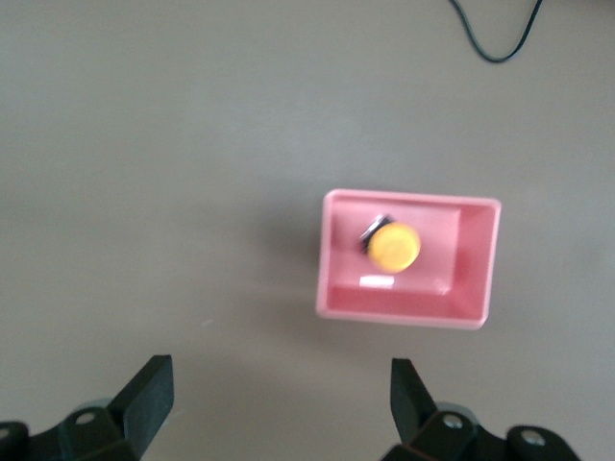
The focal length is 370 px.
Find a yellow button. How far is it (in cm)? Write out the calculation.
Pixel: (394, 246)
Edge pixels: (376, 265), (412, 228)
Size in the image = sqrt((412 - 376)^2 + (265 - 228)^2) = 52 px
Actual size ≈ 4.2 cm
Distance = focal length * actual size / size in the image = 370 * 4.2 / 52 = 29.9 cm
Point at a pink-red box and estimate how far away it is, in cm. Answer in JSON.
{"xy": [475, 259], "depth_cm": 34.4}
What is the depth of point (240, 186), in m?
0.384
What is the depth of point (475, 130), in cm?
36.6
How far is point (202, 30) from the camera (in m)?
0.367
